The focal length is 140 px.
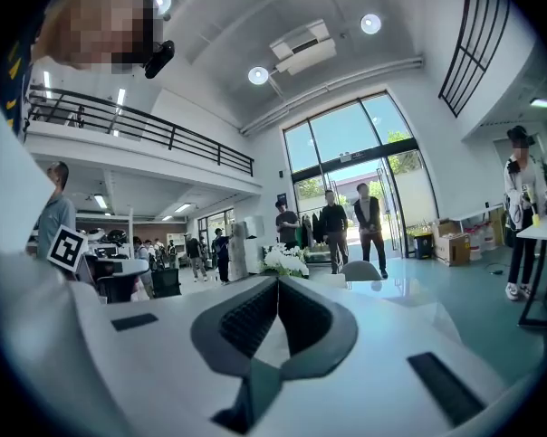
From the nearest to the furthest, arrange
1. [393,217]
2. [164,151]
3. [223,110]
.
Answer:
[164,151], [393,217], [223,110]

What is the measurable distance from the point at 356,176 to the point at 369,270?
2996 millimetres

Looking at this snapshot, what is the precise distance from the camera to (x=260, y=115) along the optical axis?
421.9cm

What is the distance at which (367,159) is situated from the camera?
2.76 metres

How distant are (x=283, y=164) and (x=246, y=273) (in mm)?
3510

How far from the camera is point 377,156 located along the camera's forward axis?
102.78 inches

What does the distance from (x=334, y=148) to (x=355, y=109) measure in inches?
57.49

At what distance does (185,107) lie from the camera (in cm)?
268.0

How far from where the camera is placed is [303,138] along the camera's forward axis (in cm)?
380.6

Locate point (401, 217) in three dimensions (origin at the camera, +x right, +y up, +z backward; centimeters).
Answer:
(289.6, -2.3, -237.1)

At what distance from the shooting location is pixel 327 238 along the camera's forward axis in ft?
8.48

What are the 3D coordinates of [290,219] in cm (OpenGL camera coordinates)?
(33.7, -2.0, -271.9)

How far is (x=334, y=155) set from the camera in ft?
10.79

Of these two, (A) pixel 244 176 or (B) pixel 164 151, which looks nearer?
(B) pixel 164 151

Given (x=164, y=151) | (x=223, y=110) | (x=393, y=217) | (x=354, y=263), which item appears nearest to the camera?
(x=354, y=263)

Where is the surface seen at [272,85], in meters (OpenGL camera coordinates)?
(-0.081, 3.887, -2.957)

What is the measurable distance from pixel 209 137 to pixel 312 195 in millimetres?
3367

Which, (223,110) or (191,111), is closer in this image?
(191,111)

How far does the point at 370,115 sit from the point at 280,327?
4662 mm

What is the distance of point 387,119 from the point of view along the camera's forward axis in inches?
92.78

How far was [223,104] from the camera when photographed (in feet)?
11.58

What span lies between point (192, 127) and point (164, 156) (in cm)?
146.6

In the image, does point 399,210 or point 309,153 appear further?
point 309,153
